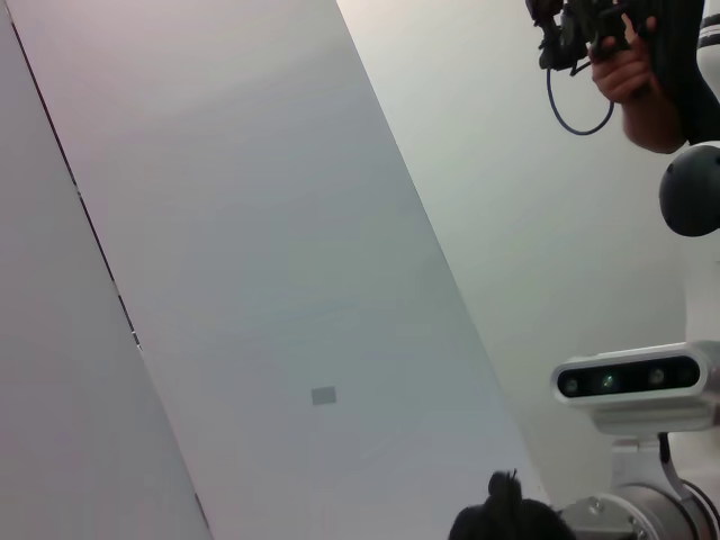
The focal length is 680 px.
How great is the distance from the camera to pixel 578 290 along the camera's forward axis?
58.86 inches

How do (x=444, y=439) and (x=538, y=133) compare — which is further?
(x=538, y=133)

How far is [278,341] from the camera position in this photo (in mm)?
875

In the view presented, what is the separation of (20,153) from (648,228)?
1.203 meters

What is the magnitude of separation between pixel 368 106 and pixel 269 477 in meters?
0.486

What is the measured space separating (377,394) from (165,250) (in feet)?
1.101

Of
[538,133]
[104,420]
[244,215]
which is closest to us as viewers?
[104,420]

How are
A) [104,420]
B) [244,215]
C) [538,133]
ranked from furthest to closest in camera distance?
[538,133], [244,215], [104,420]

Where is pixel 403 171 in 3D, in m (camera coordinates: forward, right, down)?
(0.854, 0.063, -0.127)

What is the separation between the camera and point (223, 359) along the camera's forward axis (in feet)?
2.911

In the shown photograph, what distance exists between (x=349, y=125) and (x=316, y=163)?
6.3 cm

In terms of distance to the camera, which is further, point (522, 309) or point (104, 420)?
point (522, 309)

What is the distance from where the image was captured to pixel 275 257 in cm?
87.9

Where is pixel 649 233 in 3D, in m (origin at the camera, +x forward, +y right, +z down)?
(1.464, 0.629, -0.085)

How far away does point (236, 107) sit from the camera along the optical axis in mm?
895

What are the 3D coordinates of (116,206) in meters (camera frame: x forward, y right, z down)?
(0.922, -0.316, -0.090)

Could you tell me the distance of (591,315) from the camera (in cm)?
149.0

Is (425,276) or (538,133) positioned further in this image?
(538,133)

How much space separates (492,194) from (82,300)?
38.25 inches

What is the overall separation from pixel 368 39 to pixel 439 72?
0.187 metres

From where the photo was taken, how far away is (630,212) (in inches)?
57.87

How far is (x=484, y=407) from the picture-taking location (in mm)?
830

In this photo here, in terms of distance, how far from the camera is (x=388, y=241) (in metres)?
0.854
